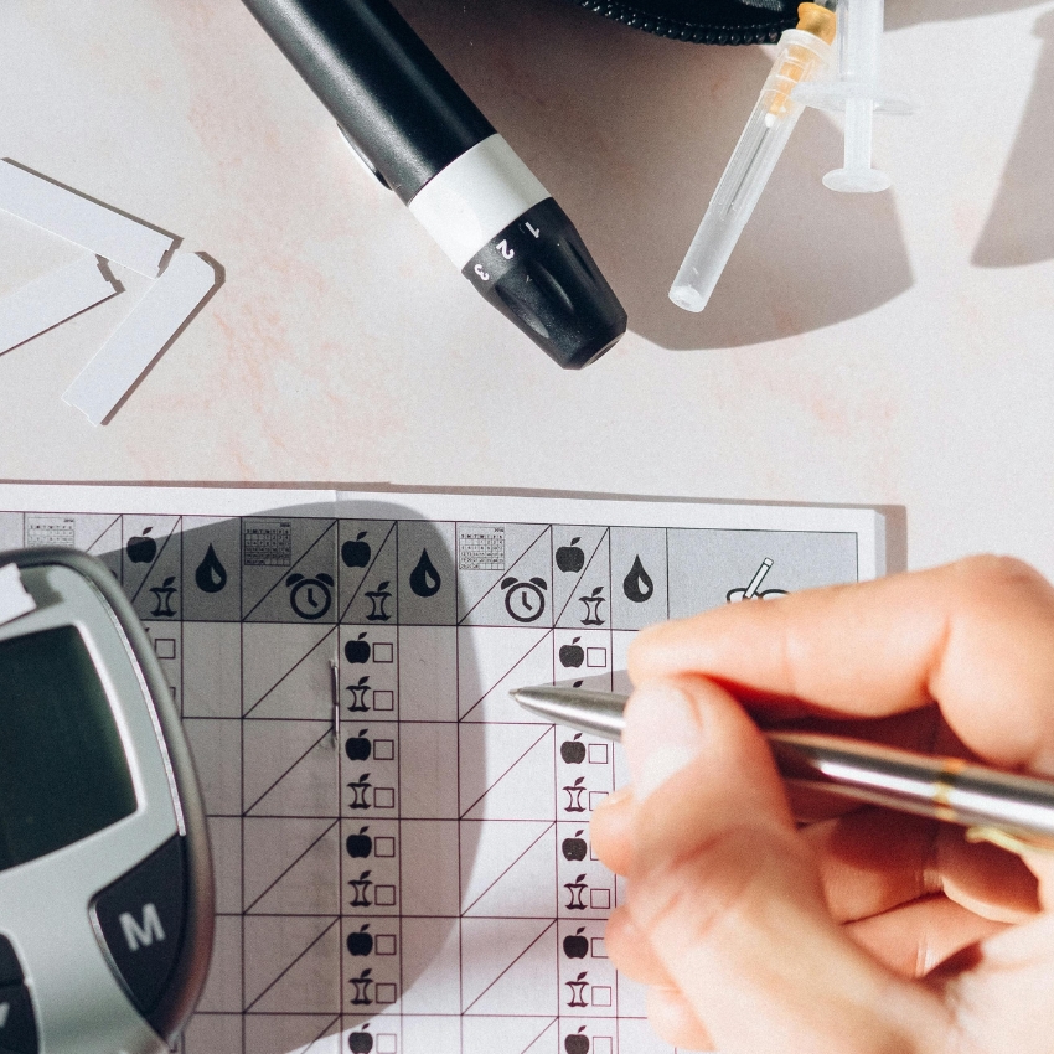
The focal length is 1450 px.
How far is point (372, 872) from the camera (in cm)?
22.1
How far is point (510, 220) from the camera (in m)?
0.208
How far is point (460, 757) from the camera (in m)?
0.224
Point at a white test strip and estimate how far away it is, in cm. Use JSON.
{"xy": [141, 336], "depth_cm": 22.3}
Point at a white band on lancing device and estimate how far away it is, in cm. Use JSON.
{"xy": [476, 199], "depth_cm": 20.8}
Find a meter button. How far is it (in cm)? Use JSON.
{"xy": [145, 924], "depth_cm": 19.7}
